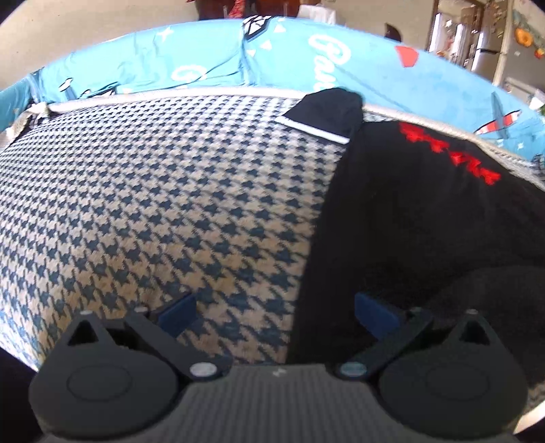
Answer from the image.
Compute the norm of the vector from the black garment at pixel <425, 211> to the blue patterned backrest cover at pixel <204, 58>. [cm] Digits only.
49.7
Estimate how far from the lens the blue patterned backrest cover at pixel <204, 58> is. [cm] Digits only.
41.7
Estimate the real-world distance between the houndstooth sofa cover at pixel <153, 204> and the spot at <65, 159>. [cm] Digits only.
24.5
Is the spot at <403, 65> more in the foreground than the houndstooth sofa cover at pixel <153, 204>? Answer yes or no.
No
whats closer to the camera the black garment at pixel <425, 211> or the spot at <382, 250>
spot at <382, 250>
